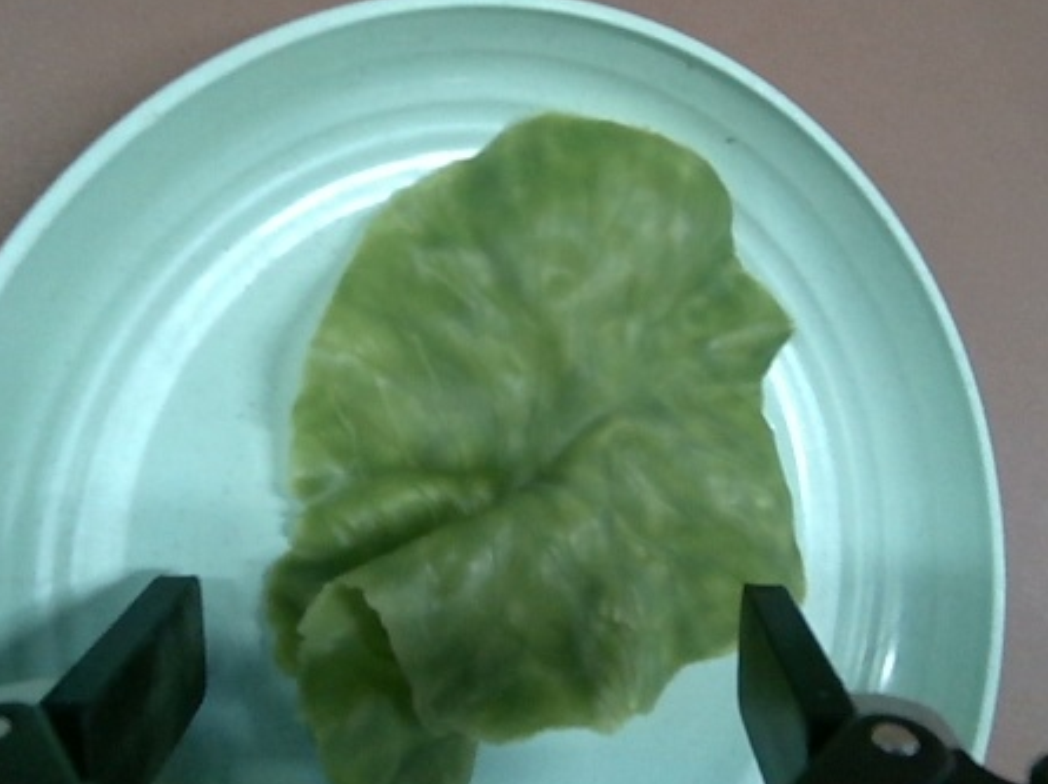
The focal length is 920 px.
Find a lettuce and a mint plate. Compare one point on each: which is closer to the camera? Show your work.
Lettuce: at (535, 441), depth ≈ 16.3 cm
Mint plate: at (78, 347), depth ≈ 14.0 cm
Comparison: 14.0 < 16.3
Closer: mint plate
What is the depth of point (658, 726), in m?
0.174
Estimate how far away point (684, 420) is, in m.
0.173
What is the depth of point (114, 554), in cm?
14.3
